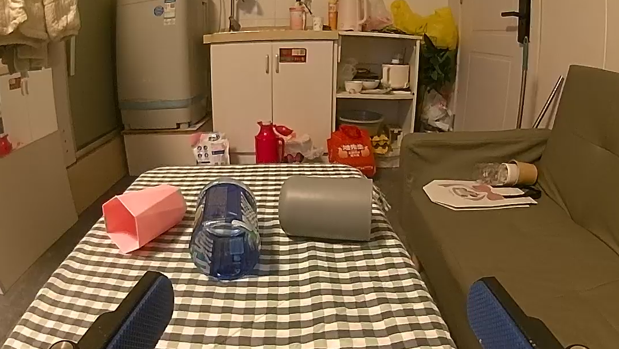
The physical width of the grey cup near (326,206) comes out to 70 millimetres.
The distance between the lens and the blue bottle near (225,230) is 315 millimetres.
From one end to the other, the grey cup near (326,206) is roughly 101 millimetres.
